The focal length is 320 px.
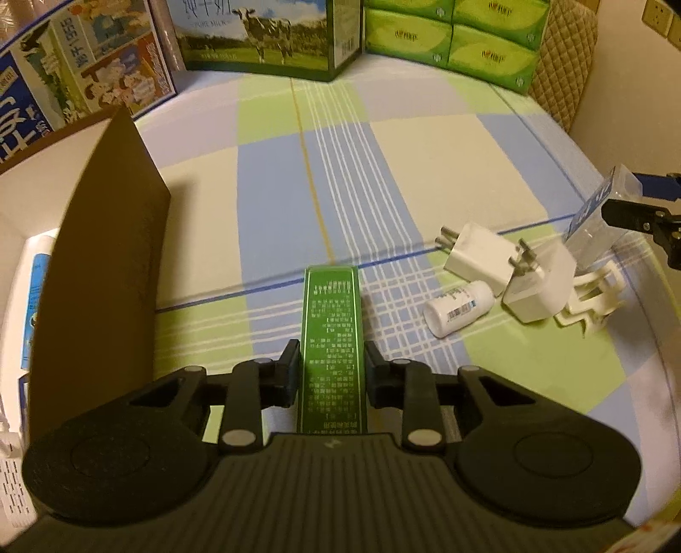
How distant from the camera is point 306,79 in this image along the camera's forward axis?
1.239 ft

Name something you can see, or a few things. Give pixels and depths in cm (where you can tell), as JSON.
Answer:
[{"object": "brown open box", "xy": [98, 272], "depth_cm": 15.3}, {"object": "long green box", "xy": [333, 336], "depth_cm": 14.9}, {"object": "small white bottle", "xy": [460, 306], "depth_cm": 19.6}, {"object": "white clip", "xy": [592, 297], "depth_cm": 19.9}, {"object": "blue tube", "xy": [38, 289]}]

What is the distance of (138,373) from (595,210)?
0.342 metres

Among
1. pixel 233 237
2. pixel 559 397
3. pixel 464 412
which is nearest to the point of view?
pixel 464 412

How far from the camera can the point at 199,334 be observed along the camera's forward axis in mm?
218

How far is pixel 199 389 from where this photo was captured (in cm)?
8.4

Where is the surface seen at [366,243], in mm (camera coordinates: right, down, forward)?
(27, -21, 251)

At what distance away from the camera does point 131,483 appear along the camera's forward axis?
0.129ft

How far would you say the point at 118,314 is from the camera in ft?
0.561

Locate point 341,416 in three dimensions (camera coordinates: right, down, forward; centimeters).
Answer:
(0.4, 6.3, 12.6)

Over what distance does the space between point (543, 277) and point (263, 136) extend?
0.978 feet

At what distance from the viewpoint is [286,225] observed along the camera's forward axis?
0.858ft

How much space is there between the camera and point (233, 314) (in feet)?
0.738

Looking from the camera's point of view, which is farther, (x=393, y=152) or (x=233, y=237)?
(x=393, y=152)

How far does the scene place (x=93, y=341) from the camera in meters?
0.138

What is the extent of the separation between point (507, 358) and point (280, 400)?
0.176 m

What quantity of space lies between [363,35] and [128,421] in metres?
0.532

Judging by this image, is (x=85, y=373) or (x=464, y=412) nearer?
(x=464, y=412)
